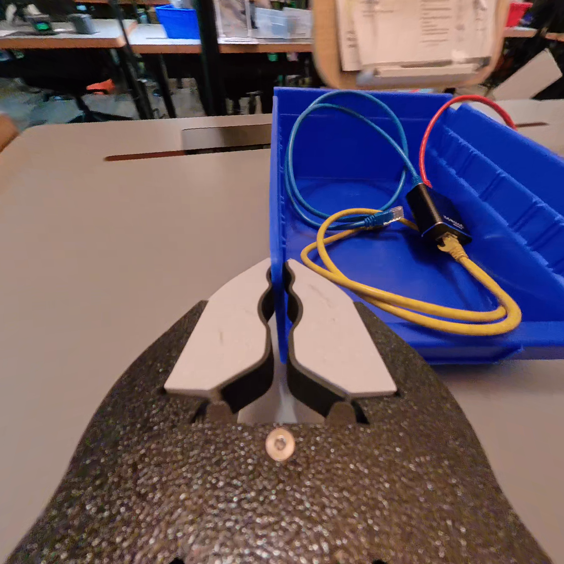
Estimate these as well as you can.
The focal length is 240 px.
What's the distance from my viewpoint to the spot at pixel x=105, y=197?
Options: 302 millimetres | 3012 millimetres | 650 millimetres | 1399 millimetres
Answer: 302 millimetres
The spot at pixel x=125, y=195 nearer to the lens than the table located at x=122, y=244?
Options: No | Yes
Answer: No
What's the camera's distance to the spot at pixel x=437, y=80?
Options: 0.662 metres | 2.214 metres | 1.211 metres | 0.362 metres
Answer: 0.362 metres
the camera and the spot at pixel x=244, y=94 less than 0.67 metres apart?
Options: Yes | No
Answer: No
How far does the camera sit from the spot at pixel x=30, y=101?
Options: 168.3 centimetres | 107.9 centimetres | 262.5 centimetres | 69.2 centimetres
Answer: 262.5 centimetres
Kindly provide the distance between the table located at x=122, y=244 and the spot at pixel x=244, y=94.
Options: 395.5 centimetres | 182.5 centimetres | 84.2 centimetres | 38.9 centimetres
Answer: 182.5 centimetres
